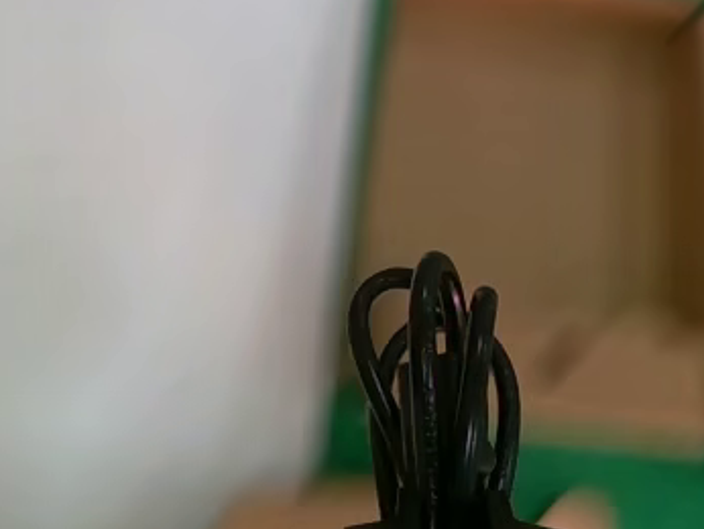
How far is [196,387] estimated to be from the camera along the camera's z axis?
382 mm

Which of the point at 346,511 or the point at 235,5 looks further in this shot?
the point at 235,5

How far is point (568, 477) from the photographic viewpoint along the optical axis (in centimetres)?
41.7

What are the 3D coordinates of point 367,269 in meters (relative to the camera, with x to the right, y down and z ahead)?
(0.008, 0.002, 0.415)

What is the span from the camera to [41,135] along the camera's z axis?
0.395m

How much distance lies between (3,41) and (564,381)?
1.058ft

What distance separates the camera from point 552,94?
1.526 ft

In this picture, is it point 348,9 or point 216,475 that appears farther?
point 348,9

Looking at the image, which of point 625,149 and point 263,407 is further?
point 625,149

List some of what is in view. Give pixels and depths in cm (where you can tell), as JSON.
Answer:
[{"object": "empty box", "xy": [517, 161], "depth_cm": 45.2}, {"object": "looped cord", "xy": [436, 367]}]

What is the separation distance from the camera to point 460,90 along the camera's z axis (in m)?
0.454

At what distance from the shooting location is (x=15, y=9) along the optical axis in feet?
1.339

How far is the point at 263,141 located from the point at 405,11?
0.119m

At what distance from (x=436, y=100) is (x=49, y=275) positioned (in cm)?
22.3

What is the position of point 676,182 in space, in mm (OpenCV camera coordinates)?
(189, -48, 451)

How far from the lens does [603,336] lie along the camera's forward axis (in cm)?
39.2

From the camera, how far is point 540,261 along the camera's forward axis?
1.443 ft

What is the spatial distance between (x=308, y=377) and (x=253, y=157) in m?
0.117
